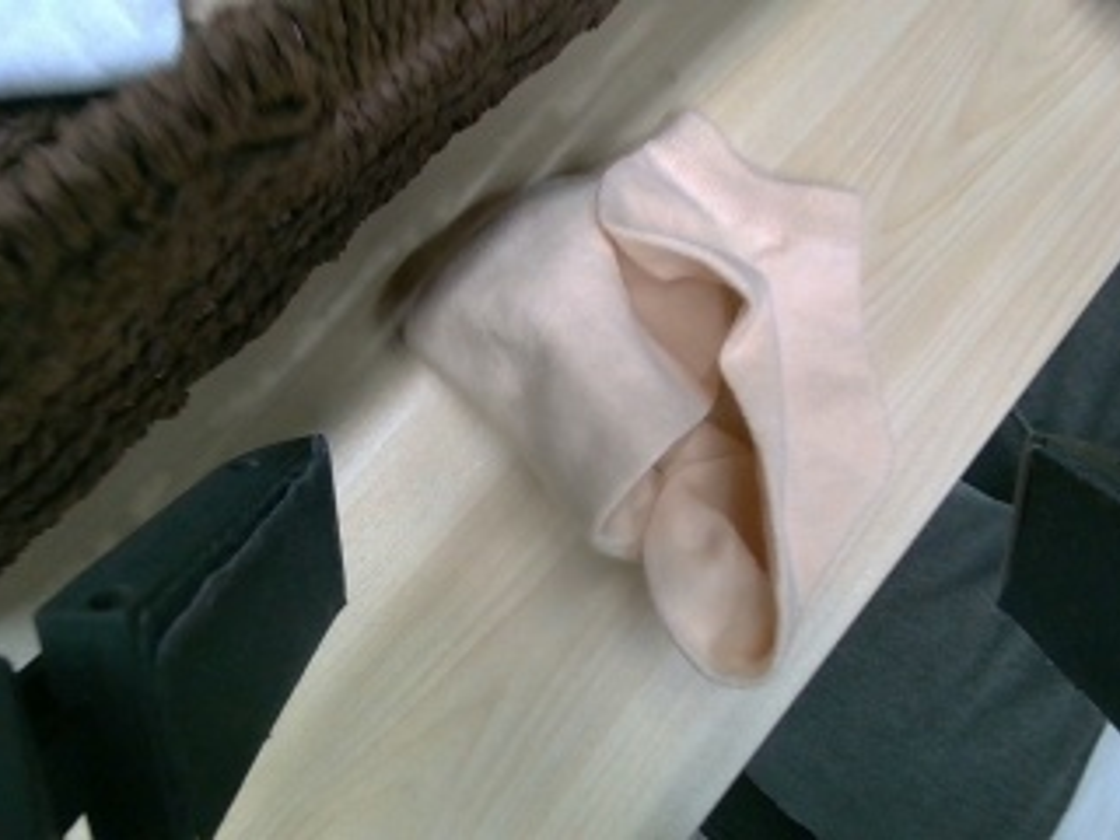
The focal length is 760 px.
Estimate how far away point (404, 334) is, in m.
0.204
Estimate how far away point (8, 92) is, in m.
0.172
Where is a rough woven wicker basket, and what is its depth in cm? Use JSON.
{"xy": [96, 236], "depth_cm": 9.0}
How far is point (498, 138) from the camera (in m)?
0.212
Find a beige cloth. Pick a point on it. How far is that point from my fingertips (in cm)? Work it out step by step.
Where the fingertips would meet: at (663, 470), depth ≈ 11.4 cm
Beige cloth: at (638, 320), depth ≈ 19.8 cm
Forward = object depth − fingertip depth = 19.8 − 11.4 = 8.4 cm
Right of the fingertips ≈ 0.1 cm
Down from the fingertips ≈ -3.4 cm
Total distance = √(forward² + right² + down²) = √(8.4² + 0.1² + (-3.4)²) = 9.1 cm
